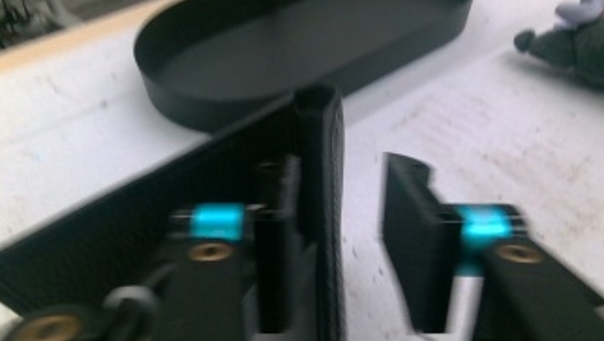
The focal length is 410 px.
the spot at pixel <469, 23> z-depth	36.4 centimetres
real distance the spot at pixel <269, 4> to the spot at pixel <130, 87>	14.7 centimetres
camera depth of the spot at pixel <130, 87>	30.9 centimetres
distance from camera to the spot at pixel <21, 218>	22.7 centimetres
